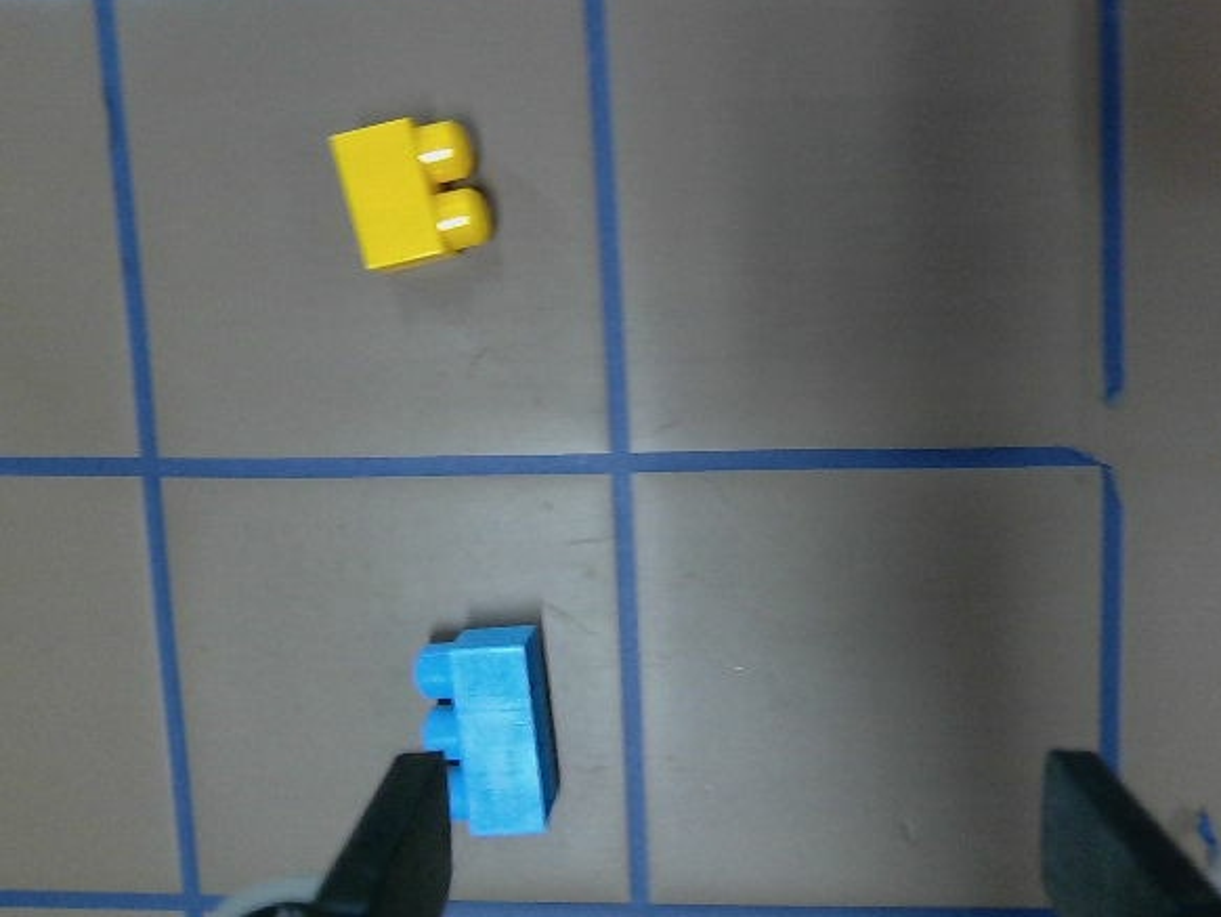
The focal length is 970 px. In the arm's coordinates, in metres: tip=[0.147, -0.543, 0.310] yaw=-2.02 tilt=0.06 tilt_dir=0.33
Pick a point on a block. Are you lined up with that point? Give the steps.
Block: pixel (491, 727)
Where the gripper would land: (735, 489)
Offset right in the image ≈ -0.118 m
Offset up in the image ≈ -0.110 m
Image right, in the arm's axes = (cos(yaw), sin(yaw)) = (cos(-2.02), sin(-2.02)) = (-0.434, -0.901)
Image up, in the arm's axes = (-sin(yaw), cos(yaw)) = (0.901, -0.434)
Move = offset right × image right + offset up × image up = -0.118 × (-0.434, -0.901) + (-0.110) × (0.901, -0.434) = (-0.048, 0.154) m
New position = tip + move = (0.147, -0.543) + (-0.048, 0.154) = (0.099, -0.389) m
Length of the move = √((-0.048)² + 0.154²) = 0.161 m
Lined up (within 0.02 m)? 0.161 ≥ 0.02, so no
